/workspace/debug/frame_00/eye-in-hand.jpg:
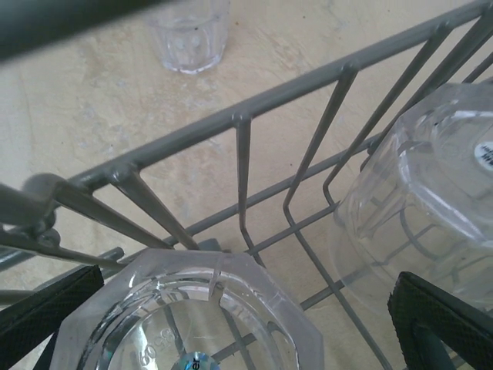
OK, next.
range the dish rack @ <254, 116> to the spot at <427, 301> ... 65 mm.
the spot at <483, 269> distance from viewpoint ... 99 mm.
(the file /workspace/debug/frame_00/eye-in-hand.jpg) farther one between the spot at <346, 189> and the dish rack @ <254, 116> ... The spot at <346, 189>.
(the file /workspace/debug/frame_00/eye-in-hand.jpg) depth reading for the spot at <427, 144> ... 101 mm.
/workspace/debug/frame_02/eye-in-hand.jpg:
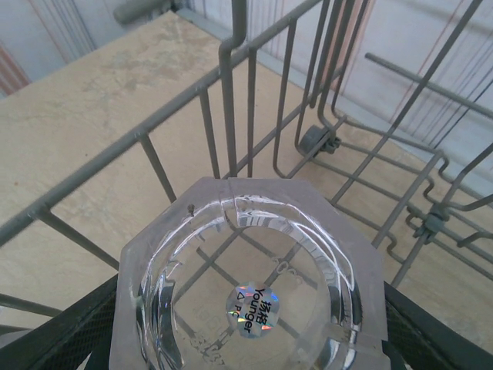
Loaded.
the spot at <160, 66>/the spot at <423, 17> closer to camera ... The spot at <423, 17>.
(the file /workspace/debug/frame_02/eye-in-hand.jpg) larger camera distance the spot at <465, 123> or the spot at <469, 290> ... The spot at <465, 123>.
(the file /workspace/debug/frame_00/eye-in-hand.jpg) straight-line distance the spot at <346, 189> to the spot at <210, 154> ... 109 mm.
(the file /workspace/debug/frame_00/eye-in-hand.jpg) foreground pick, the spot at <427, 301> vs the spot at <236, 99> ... The spot at <427, 301>.
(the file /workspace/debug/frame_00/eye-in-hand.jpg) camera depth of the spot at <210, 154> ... 241 mm.
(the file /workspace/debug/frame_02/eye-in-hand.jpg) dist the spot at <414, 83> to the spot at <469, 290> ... 193 mm.
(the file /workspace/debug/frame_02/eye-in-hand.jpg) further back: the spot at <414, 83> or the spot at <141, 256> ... The spot at <414, 83>.
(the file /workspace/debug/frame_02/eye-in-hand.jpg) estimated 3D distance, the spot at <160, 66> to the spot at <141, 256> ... 345 mm.
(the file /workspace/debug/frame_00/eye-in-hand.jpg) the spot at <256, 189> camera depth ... 231 mm.
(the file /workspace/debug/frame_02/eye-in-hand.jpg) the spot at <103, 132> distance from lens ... 319 mm.
